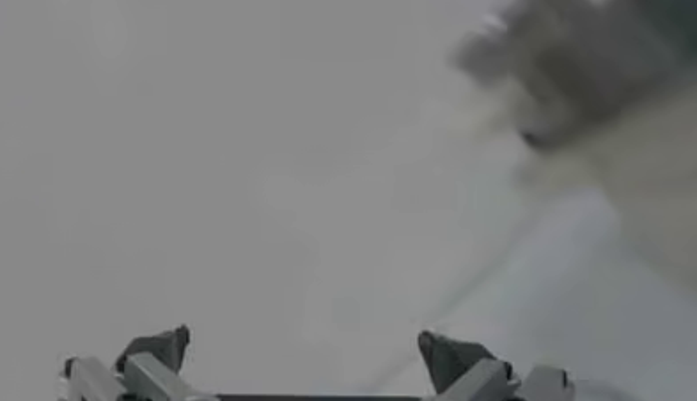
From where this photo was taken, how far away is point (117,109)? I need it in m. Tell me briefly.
Roughly 0.51 m from the viewpoint.
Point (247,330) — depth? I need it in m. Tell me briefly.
I'd say 0.57 m.
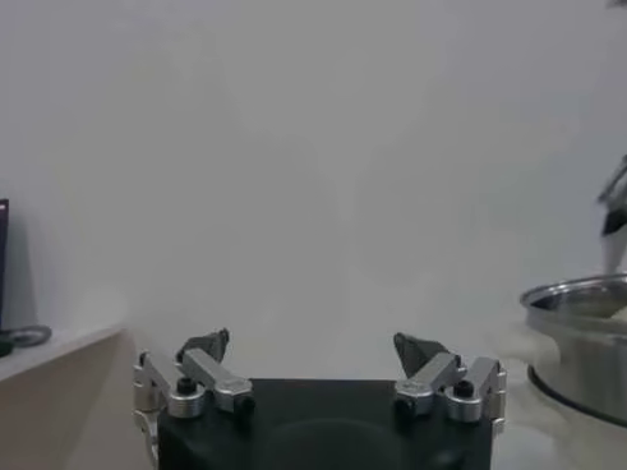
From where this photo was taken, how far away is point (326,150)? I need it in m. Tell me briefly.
Roughly 0.73 m from the viewpoint.
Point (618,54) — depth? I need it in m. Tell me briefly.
I'd say 0.68 m.
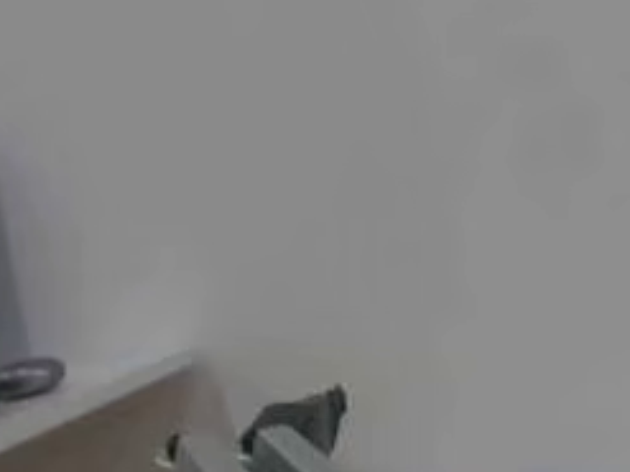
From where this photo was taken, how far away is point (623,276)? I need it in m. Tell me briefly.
Roughly 0.68 m from the viewpoint.
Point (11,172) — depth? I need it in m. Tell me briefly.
I'd say 0.90 m.
